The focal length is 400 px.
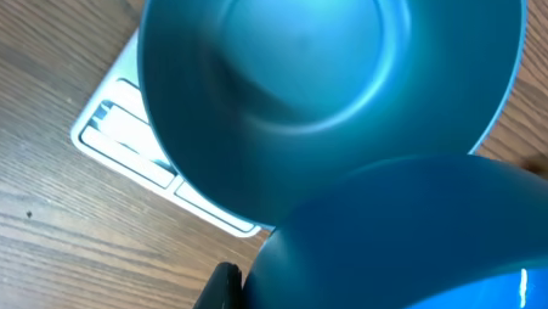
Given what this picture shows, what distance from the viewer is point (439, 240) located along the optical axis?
0.209 ft

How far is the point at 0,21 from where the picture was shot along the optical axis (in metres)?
0.222

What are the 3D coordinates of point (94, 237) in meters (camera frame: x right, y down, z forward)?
(-0.139, 0.064, 0.299)

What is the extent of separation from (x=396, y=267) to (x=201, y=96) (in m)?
0.165

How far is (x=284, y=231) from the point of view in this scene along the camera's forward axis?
0.086 metres

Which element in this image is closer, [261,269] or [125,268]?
[261,269]

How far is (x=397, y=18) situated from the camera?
220 mm

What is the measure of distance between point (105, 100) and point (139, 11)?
0.058m

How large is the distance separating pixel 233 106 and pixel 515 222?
18.0 cm

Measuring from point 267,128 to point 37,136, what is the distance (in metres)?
0.156

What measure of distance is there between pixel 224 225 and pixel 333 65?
0.145 m

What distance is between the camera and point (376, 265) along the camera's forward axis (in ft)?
0.209

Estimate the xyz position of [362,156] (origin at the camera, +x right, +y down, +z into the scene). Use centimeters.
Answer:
(5.2, 0.1, 23.4)

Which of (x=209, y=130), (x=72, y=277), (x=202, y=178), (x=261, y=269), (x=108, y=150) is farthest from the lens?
(x=72, y=277)

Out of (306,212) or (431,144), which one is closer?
(306,212)

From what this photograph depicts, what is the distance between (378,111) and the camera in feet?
0.783

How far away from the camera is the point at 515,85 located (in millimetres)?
309

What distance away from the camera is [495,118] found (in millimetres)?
190

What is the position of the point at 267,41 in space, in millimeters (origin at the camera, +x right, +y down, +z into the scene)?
(-4, -63, 220)

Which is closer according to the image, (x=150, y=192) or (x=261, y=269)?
(x=261, y=269)

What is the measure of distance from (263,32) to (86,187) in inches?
6.70

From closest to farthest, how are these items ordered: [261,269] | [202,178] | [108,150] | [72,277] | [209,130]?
1. [261,269]
2. [202,178]
3. [209,130]
4. [108,150]
5. [72,277]

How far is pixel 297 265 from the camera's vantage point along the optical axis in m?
0.073
